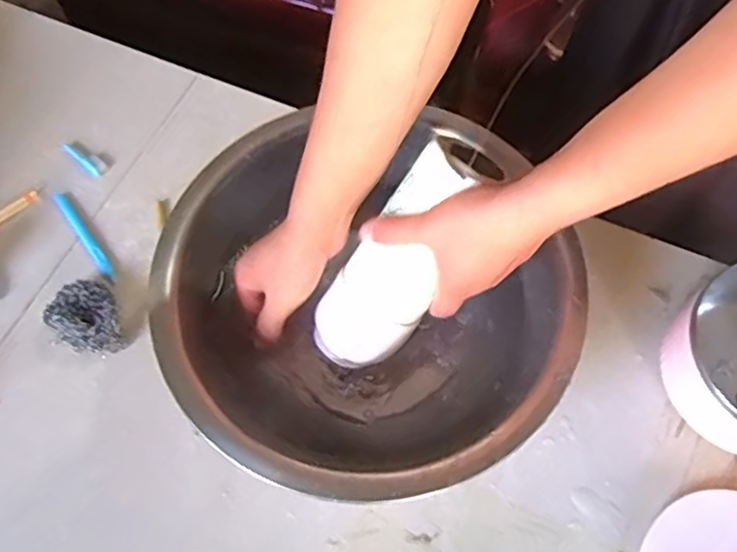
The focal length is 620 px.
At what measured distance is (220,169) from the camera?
0.515 meters

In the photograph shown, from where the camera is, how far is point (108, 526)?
19.34 inches

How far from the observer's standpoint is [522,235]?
373 millimetres

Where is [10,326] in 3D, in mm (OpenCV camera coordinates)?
(-329, 46, 570)

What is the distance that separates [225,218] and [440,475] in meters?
0.270

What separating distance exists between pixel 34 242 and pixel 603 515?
57.4 centimetres

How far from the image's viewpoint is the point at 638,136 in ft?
1.053

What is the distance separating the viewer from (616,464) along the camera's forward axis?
0.511 meters

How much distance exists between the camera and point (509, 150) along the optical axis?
1.644ft

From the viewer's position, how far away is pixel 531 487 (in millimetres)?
506

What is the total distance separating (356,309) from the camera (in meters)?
0.492

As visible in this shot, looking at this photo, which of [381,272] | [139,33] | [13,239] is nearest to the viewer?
[381,272]

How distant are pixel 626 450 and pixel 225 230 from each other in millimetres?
383

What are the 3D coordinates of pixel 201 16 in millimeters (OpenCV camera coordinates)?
(-315, -490, 1170)

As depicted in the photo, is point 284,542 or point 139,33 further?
point 139,33

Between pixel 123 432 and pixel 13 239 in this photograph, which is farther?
pixel 13 239

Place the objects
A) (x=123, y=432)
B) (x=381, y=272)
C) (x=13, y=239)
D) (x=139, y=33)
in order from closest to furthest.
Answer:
(x=381, y=272) < (x=123, y=432) < (x=13, y=239) < (x=139, y=33)

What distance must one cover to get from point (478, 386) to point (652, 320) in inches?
7.34

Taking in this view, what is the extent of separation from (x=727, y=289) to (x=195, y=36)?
3.372 feet

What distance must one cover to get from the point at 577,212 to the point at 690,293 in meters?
0.276

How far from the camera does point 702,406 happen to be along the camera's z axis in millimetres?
491

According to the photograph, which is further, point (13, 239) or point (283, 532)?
point (13, 239)

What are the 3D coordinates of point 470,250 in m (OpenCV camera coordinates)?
(0.064, -0.016, 0.391)
